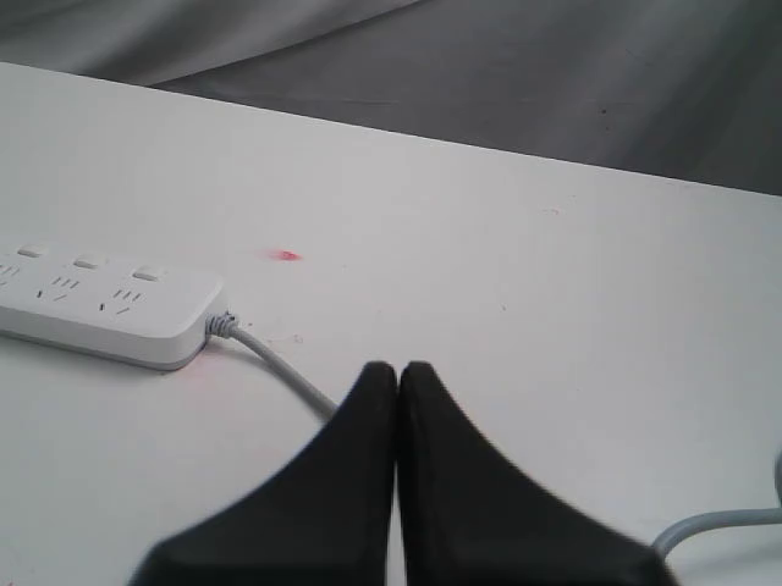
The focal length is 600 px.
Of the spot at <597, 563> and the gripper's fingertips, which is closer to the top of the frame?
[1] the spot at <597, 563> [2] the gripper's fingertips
[2]
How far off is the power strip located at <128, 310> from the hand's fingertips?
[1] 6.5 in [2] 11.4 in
[2]
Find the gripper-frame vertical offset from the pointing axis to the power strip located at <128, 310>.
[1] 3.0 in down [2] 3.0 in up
[1]
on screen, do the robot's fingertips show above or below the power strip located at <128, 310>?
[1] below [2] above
[1]
